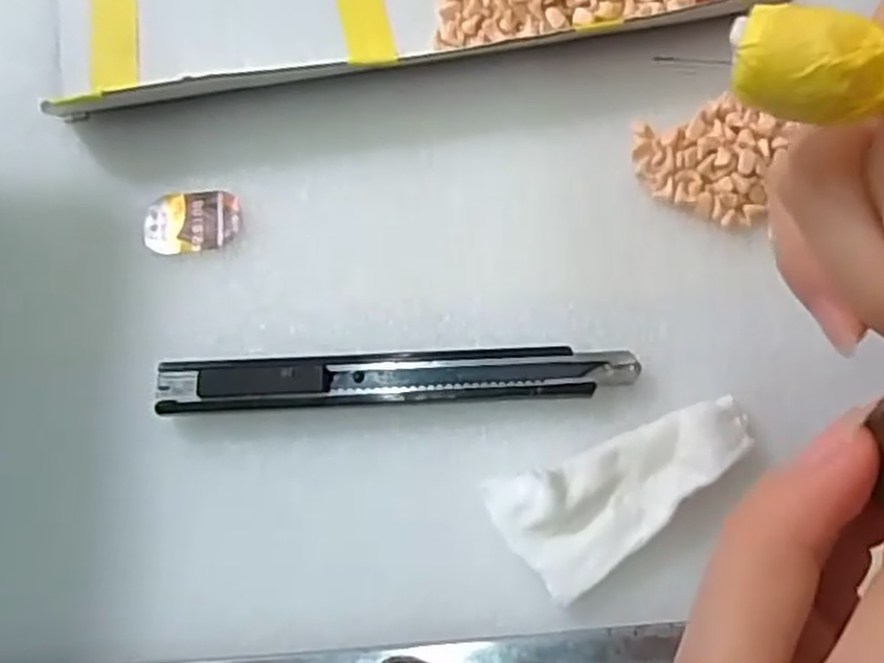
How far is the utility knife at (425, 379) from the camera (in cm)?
23.4
